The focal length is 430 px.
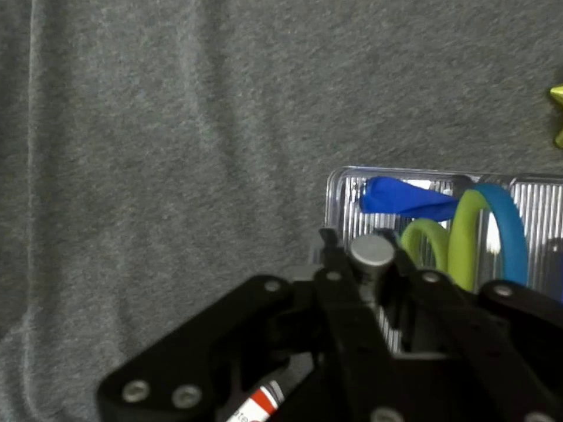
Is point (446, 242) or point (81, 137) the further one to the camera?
point (81, 137)

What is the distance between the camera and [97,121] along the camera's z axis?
10.88 inches

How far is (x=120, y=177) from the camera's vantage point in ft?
0.913

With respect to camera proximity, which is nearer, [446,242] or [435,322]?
[435,322]

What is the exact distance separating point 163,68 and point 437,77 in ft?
0.569

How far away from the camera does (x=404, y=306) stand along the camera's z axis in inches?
5.15

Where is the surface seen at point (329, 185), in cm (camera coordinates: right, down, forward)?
(3.1, -1.6, 27.7)

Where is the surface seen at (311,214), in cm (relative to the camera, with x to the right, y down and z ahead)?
(2.0, 0.3, 27.9)

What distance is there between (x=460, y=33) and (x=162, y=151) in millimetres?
203

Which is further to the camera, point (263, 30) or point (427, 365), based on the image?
point (263, 30)

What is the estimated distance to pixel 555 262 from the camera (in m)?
0.272

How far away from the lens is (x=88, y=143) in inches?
10.92

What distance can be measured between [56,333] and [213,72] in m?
0.200

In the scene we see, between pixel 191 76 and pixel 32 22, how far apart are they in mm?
104

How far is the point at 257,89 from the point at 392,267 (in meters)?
0.173

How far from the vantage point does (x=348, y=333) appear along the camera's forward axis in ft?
0.307

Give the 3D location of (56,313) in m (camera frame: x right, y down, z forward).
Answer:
(-0.149, 0.068, 0.284)

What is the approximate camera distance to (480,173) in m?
0.273

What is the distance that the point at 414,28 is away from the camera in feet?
0.887

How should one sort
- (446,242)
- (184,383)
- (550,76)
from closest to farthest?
(184,383) < (446,242) < (550,76)

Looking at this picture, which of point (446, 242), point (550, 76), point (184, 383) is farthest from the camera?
point (550, 76)

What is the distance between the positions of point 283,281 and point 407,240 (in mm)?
154

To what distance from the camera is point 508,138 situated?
273 millimetres
